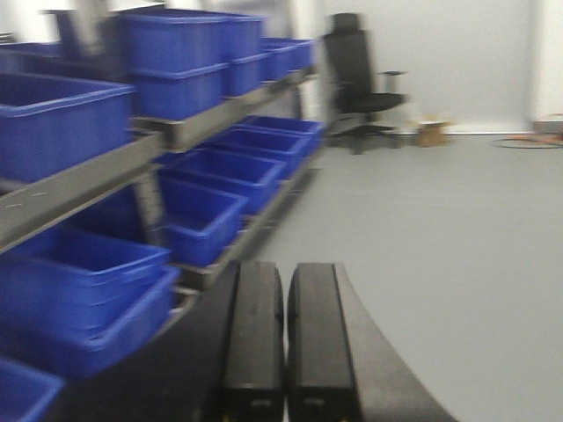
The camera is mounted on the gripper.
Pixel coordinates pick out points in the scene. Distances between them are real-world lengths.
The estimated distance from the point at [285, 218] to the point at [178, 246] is 1.0 m.
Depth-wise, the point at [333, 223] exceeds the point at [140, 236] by 0.9 m.
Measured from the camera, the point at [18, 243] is 0.8 m away.
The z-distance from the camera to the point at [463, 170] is 2.9 m.
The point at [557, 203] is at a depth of 2.4 m.
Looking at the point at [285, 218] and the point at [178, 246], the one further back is the point at [285, 218].
